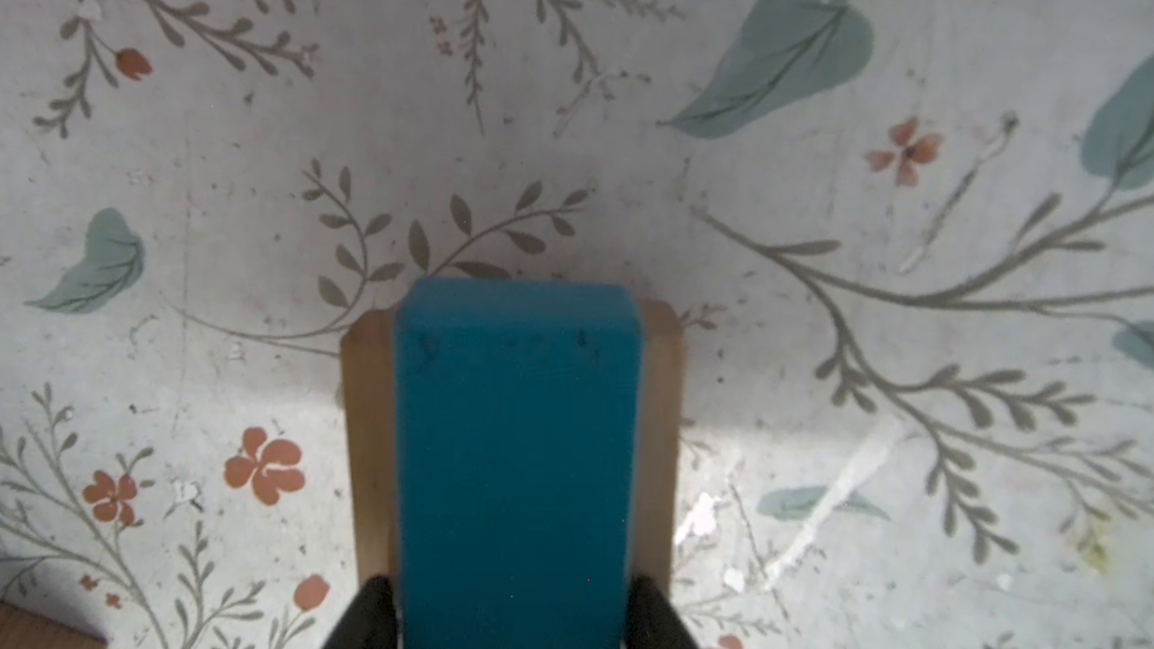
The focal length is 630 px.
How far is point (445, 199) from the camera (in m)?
0.114
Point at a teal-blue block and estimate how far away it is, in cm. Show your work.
Location: (515, 358)
Endpoints: (400, 553), (626, 553)
Apparent span = 626 - 400 = 226 px
Physical span ≈ 2.8 cm
Distance = focal length · physical span / apparent span = 630 · 2.8 / 226 = 7.8 cm
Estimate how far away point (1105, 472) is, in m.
0.116
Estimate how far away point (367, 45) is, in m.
0.109
